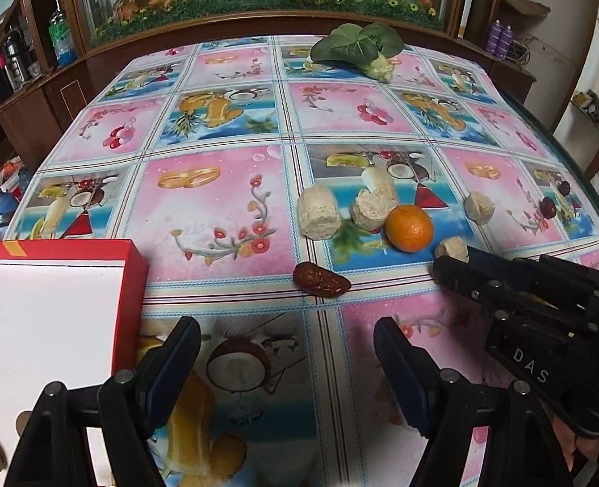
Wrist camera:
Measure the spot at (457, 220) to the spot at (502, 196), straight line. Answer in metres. 0.085 metres
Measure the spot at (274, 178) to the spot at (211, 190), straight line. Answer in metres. 0.049 metres
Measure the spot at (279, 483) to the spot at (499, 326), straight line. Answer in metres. 0.123 metres
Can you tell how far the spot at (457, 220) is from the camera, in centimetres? 19.3 centimetres
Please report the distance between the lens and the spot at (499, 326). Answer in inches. 3.6 inches
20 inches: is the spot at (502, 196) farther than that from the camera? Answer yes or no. No
